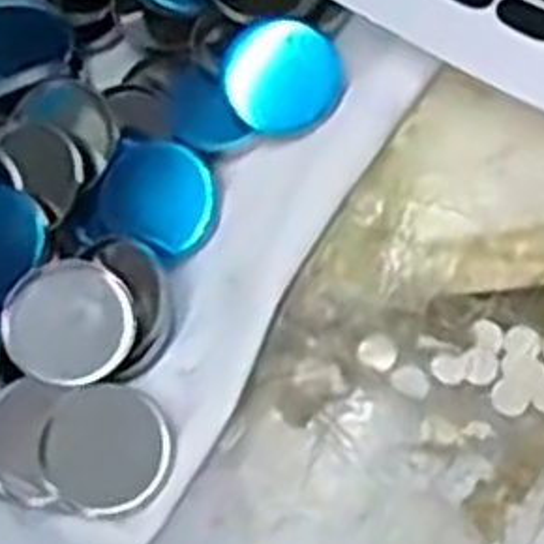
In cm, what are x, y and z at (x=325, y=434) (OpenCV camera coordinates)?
(1.4, 4.0, 30.8)

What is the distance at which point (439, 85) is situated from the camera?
12.40 inches

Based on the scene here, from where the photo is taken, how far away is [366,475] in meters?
0.306

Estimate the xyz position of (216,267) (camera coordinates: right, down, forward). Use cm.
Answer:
(-1.4, -0.1, 31.7)

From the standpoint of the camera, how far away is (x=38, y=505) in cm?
30.8

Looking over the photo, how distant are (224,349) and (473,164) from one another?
3.13 inches

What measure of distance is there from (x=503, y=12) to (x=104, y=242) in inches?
4.76

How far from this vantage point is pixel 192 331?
31.6 centimetres

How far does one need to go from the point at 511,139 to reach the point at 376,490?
9.5 cm

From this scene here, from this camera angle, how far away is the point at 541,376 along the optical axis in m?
0.300

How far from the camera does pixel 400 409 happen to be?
0.309 metres

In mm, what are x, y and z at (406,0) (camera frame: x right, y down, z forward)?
(35, -71, 314)

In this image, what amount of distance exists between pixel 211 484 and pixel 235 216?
0.068 m

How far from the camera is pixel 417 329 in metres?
0.302

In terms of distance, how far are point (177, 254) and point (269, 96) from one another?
0.154 ft

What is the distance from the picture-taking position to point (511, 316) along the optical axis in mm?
304

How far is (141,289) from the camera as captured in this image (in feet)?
1.046
